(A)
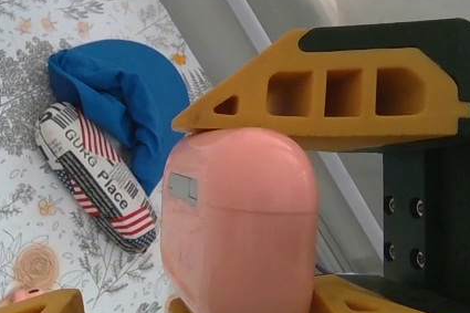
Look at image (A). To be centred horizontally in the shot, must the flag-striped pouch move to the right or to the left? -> right
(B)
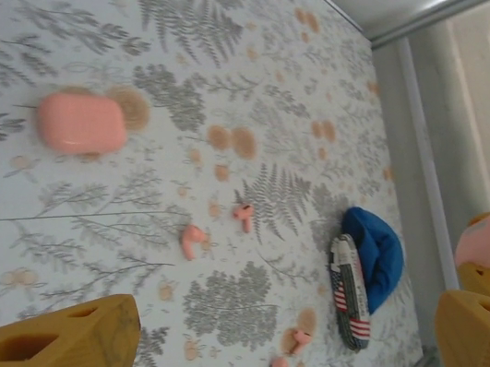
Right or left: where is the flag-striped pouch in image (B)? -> right
